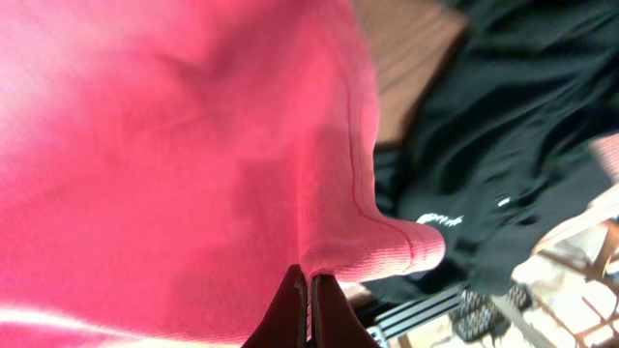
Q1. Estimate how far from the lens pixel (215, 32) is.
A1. Estimated at 18.5 centimetres.

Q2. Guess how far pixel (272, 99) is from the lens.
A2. Roughly 20.3 centimetres.

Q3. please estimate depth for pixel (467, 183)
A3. It's about 23.5 centimetres away.

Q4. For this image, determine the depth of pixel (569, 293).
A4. 174.9 centimetres.

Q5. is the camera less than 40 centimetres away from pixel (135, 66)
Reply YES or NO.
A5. YES

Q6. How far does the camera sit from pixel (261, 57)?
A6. It's 19.6 centimetres away.

